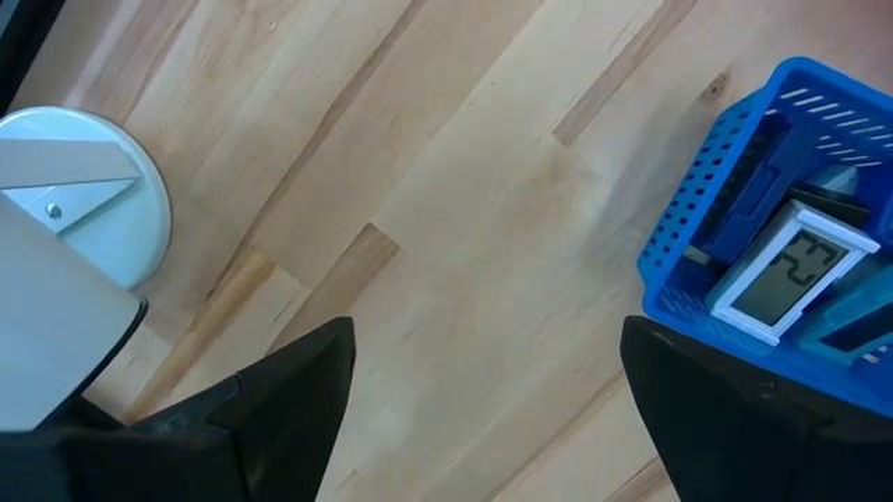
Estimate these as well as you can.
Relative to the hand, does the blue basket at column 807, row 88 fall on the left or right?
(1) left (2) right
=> 2
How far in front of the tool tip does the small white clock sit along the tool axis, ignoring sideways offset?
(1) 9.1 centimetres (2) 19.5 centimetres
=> 1
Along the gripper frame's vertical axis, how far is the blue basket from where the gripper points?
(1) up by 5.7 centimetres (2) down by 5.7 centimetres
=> 1
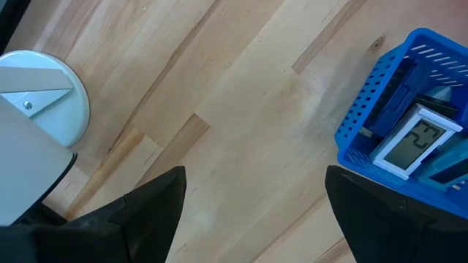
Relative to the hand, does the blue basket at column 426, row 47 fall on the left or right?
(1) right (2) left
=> 1
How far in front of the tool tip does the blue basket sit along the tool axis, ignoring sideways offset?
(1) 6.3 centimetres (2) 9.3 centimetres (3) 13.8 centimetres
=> 2
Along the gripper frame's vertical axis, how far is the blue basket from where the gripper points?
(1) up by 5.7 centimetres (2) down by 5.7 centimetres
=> 1
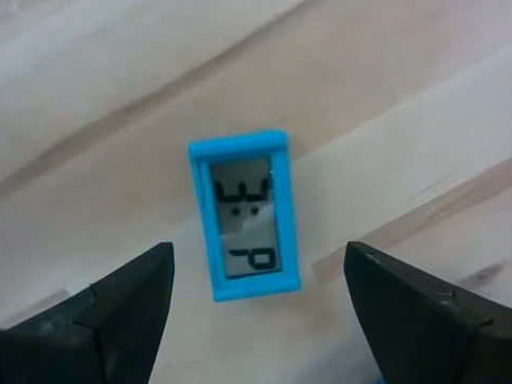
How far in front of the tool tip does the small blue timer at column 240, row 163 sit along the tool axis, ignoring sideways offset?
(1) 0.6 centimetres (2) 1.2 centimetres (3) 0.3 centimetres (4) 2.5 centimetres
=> 4
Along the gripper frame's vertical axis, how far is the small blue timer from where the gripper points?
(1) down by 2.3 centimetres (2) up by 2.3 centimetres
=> 2
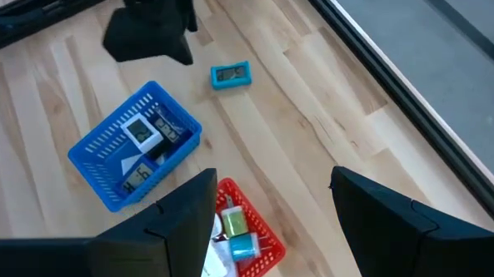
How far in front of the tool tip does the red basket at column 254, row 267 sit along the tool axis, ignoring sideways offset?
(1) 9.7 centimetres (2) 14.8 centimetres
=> 2
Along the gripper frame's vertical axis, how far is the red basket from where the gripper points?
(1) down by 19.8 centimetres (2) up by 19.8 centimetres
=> 1
